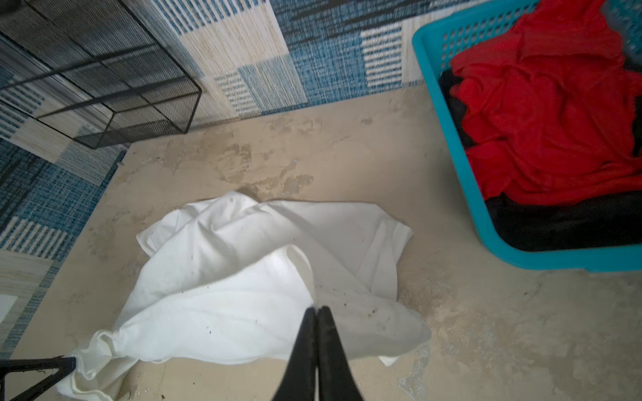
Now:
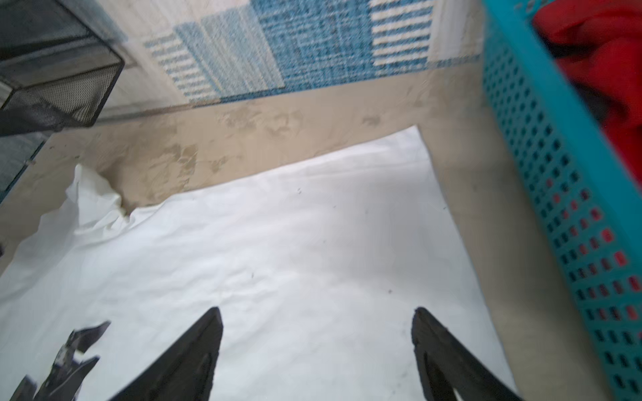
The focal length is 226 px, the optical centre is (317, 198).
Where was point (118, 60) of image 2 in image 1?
[198, 89]
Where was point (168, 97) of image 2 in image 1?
[224, 113]
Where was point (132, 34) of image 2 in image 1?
[209, 73]
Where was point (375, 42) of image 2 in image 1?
[367, 72]
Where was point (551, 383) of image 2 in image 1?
[455, 240]
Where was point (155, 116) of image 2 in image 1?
[214, 126]
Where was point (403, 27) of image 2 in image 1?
[384, 63]
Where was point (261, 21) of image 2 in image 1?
[295, 63]
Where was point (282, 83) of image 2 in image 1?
[306, 100]
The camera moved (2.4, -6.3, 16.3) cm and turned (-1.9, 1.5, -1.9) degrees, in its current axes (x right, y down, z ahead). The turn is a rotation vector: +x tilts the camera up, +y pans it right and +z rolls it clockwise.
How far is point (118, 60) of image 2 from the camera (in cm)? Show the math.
In image 1: (198, 89)
Lens distortion: small, but non-square pixels can throw off triangulation
Estimated depth ~ 35.6 cm
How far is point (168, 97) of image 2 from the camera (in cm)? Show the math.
In image 1: (224, 113)
Lens distortion: small
With the camera's turn undone = (224, 113) rotated by (1.9, -1.5, 1.9) degrees = (219, 100)
Parallax in x = 219 - 168 = 51 px
Pixels from centre = 219 - 317 = -98 px
Depth = (focal length * move right - pixels from centre * move ahead) / parallax = (226 * 2.4 - (-98) * 16.3) / 51 = (542.4 - (-1597.4)) / 51 = 2139.8 / 51 = 42.0 cm
